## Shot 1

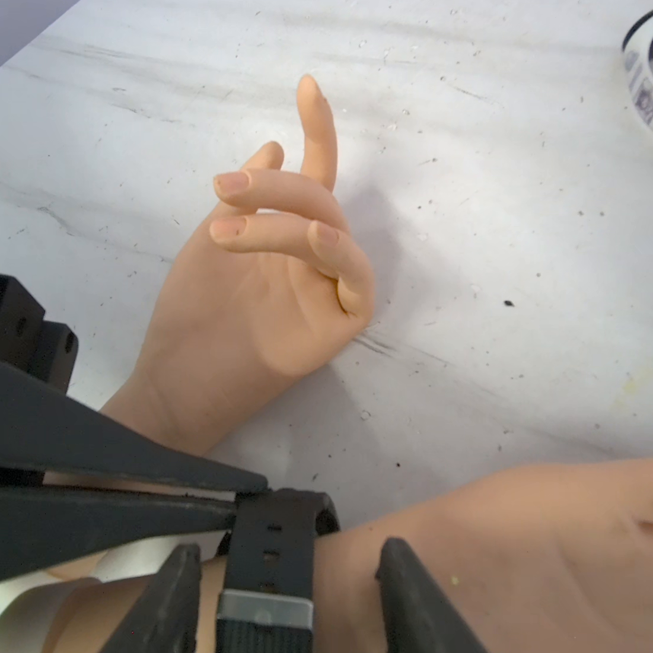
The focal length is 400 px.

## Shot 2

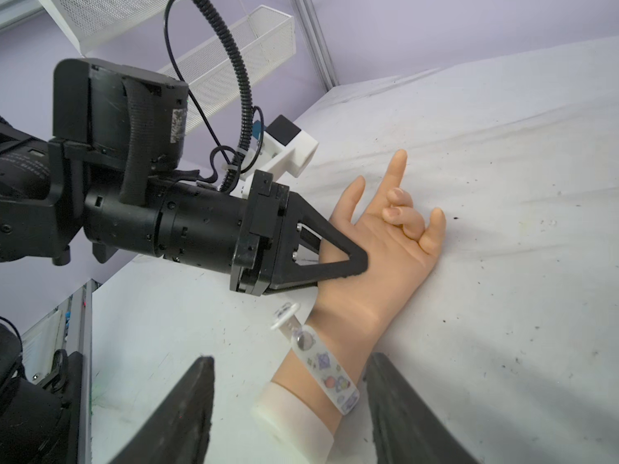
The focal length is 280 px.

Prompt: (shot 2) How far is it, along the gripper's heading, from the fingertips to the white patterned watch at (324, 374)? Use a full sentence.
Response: Counting only the direction the gripper points, the white patterned watch at (324, 374) is ahead of the jaw tips by 3.9 centimetres.

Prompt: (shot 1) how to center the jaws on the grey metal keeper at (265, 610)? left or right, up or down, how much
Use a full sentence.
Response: To face the grey metal keeper at (265, 610) head-on, the hand should translate 0.5 centimetres left and 0.1 centimetres down.

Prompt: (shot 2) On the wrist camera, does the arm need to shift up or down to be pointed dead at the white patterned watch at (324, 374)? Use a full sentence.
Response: In my own camera frame, to point at the white patterned watch at (324, 374) I have to go down.

